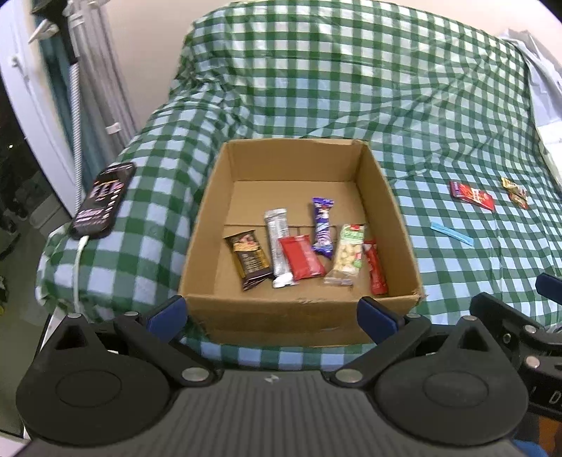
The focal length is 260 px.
Q1. Is the dark packet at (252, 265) wider than 1 inch in width?
A. Yes B. No
A1. A.

Q2. width of the red wrapper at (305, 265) more than 0.7 inches?
A. Yes B. No
A2. A.

Q3. To drag the box at (256, 176) across to the dark packet, does it go up or down in the image?
A. down B. up
A3. A.

Q4. What 3D move in camera directions (left/right, up/down, forward/back) takes the red wrapper at (305, 265) to the position of the box at (256, 176)?
A. left 3.3 inches, then down 6.6 inches, then forward 6.3 inches B. left 3.3 inches, then up 6.6 inches, then forward 6.3 inches C. right 3.3 inches, then up 6.6 inches, then forward 6.3 inches D. right 3.3 inches, then down 6.6 inches, then forward 6.3 inches
A4. B.

